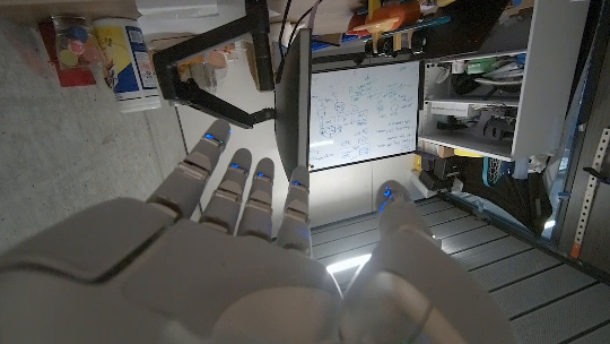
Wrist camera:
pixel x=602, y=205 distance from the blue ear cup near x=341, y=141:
blue ear cup not visible
